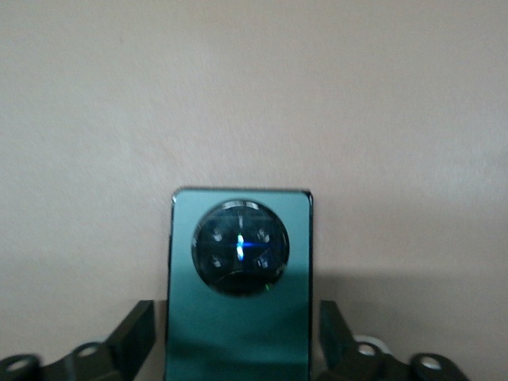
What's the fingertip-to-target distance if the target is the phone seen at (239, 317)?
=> I'd put it at 3.2cm.
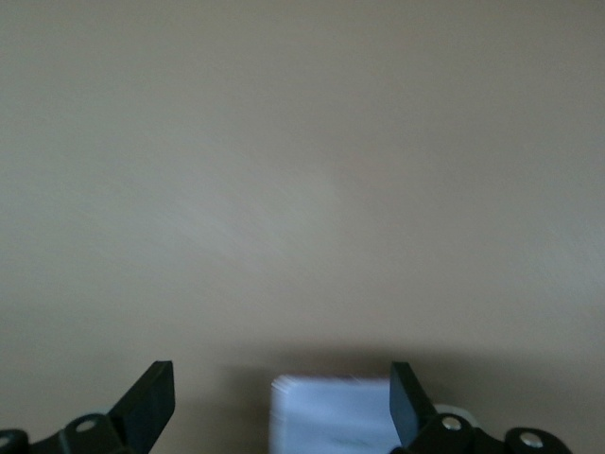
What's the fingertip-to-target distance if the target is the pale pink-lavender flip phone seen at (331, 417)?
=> I'd put it at 4.5cm.
